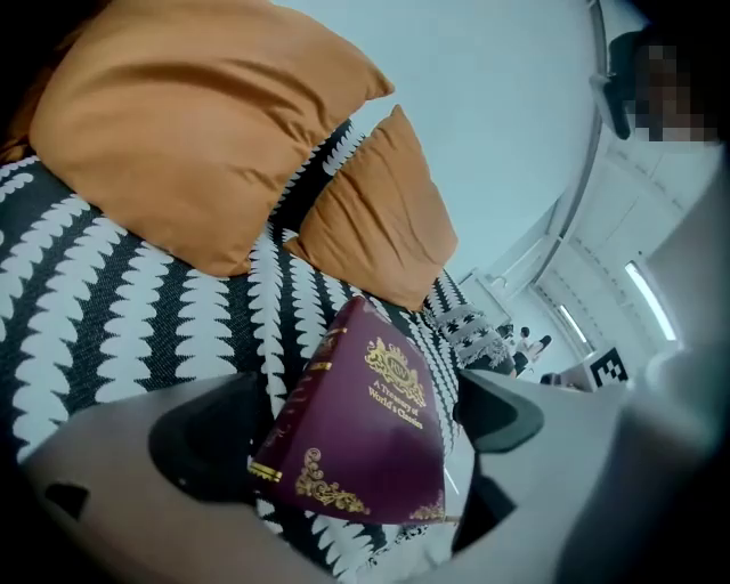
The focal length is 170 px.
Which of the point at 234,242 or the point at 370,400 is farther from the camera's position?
the point at 234,242

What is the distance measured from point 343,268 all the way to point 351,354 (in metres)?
0.21

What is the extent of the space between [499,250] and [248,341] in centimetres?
173.5

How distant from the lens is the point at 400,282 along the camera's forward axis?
43.2 centimetres

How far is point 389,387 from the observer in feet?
0.49

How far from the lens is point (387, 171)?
28.2 centimetres

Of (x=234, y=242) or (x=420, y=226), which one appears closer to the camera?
(x=234, y=242)

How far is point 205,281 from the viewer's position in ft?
0.45

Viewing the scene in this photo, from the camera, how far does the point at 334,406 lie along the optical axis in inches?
3.67

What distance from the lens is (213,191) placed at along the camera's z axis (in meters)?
0.11

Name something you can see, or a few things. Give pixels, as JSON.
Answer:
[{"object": "book", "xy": [365, 435]}]

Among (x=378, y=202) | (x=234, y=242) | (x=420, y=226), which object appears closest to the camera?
(x=234, y=242)

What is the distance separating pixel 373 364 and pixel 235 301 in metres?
0.15

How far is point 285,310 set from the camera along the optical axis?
18.4 cm

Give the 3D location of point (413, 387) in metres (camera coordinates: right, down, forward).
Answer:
(0.057, 0.108, 0.175)

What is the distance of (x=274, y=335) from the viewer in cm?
15.2

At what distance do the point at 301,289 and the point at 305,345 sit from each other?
8.9 centimetres

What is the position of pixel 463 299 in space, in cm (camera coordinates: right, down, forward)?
(38.3, 3.2, 59.9)
